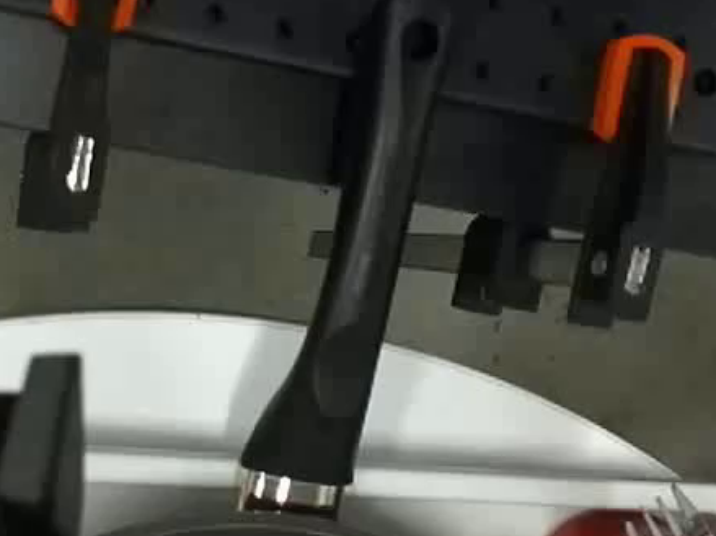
the spot at (333,383) vs the spot at (271,282) farther: the spot at (271,282)
Euclidean the spot at (126,365)–the spot at (175,422): 31 mm
distance camera to the spot at (126,365): 473 mm
more distant: the spot at (521,341) or the spot at (175,422): the spot at (521,341)
the spot at (359,422) distance from viewpoint: 447 mm
depth of the spot at (62,36): 456 mm
